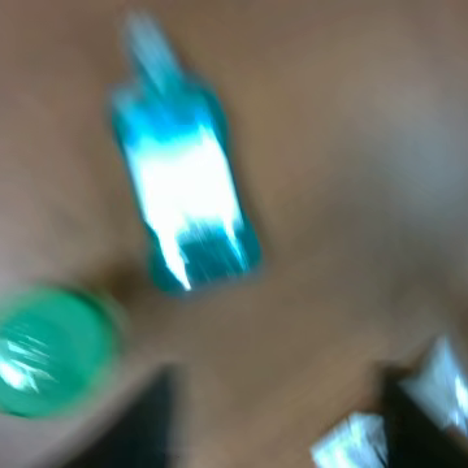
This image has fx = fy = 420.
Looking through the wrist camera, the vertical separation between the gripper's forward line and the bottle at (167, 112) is 2.0 centimeters up.
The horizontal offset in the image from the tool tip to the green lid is 12.0 centimeters to the left.
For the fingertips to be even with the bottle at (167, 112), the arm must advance 23.1 centimeters.
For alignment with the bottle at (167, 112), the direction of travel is left.
